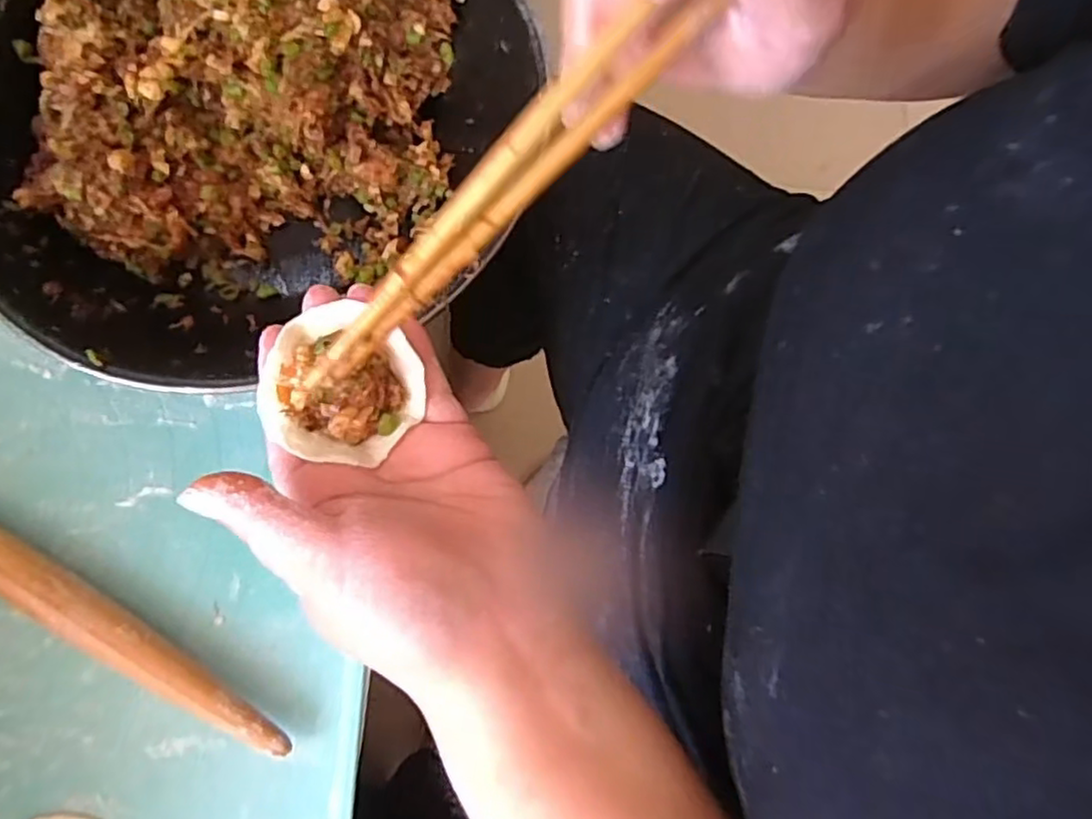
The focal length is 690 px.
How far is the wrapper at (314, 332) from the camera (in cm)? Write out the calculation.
Edges: (256, 386), (426, 385)
Physical size ≈ 6.0 cm
Size in the image = √((426 - 256)² + (386 - 385)²) = 170 px
Depth = focal length × physical size / size in the image = 690 × 6.0 / 170 = 24.4 cm
